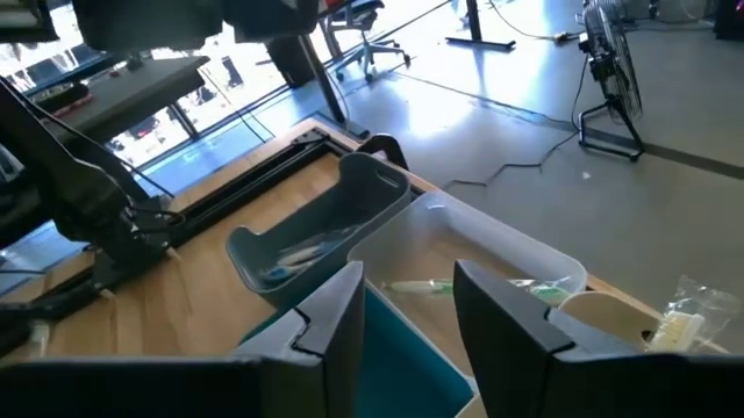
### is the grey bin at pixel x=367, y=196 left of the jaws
yes

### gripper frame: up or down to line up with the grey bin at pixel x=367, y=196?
Go down.

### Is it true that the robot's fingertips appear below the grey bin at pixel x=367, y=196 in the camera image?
Yes.

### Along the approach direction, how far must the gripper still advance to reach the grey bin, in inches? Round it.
Close to 15 inches.

